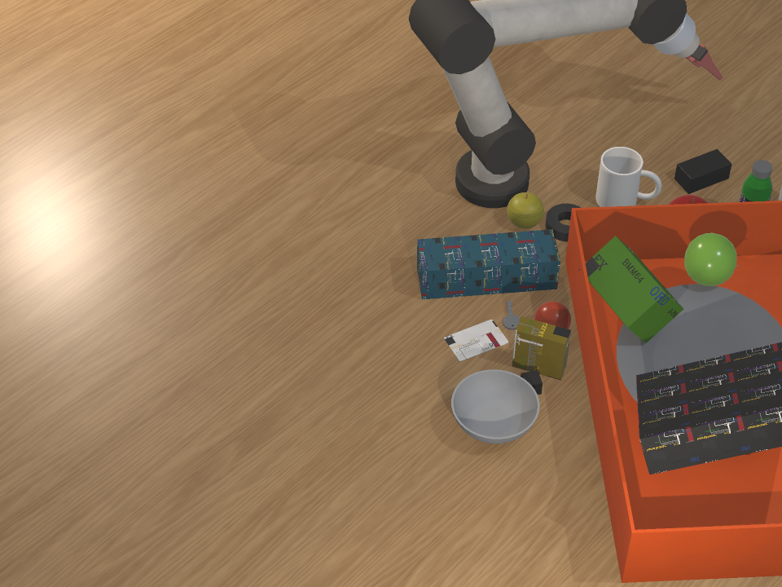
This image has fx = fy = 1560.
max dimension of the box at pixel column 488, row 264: 0.2m.
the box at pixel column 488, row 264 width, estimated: 0.1m.
